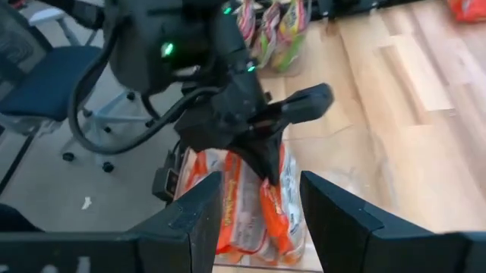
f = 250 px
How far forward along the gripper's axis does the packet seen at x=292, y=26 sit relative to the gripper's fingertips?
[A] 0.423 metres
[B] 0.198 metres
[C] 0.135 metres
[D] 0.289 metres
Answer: A
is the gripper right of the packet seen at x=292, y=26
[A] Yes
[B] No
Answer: B
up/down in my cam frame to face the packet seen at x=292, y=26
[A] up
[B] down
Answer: A
